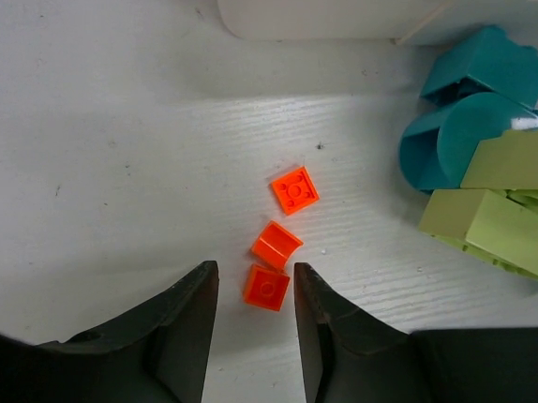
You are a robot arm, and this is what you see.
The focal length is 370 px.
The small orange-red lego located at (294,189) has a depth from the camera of 15.7 centimeters.
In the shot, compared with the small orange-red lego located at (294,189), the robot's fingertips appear lower.
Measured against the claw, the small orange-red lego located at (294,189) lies right.
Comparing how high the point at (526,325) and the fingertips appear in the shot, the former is lower.
